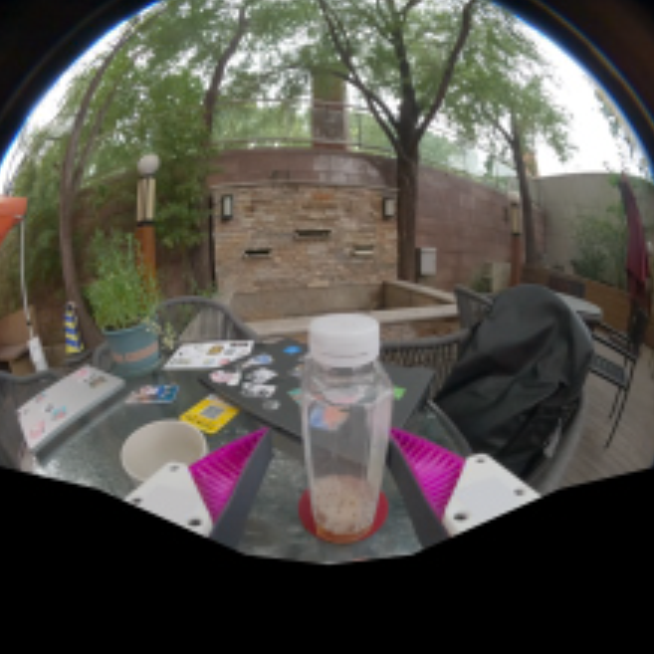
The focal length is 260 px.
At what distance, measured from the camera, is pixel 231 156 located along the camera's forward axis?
280.4 centimetres

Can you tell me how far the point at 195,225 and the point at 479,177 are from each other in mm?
4996

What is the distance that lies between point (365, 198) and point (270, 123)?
1.82 metres

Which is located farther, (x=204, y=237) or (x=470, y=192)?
(x=470, y=192)

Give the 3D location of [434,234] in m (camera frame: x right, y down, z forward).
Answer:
(1.804, -1.559, 3.935)

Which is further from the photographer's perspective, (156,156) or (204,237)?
(204,237)

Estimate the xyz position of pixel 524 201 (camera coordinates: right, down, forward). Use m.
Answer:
(3.989, -2.552, 3.621)

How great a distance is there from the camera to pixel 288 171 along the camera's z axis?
3083 mm

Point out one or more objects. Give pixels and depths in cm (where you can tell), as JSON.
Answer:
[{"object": "black jacket", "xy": [521, 377]}, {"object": "stone fireplace", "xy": [303, 228], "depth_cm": 328.1}, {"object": "bench", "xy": [264, 488]}, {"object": "bottle", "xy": [344, 431]}]

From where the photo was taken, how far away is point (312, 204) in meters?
3.22

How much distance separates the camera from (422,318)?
6.496 ft

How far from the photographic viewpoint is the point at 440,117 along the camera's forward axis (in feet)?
10.48

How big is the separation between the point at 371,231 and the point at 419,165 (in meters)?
1.55

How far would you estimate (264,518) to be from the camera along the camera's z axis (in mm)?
166

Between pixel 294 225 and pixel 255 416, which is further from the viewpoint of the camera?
pixel 294 225

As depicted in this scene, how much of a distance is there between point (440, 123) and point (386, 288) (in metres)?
3.36

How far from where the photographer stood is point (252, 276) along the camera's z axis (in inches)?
129.87

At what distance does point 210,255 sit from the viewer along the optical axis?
305.5 cm
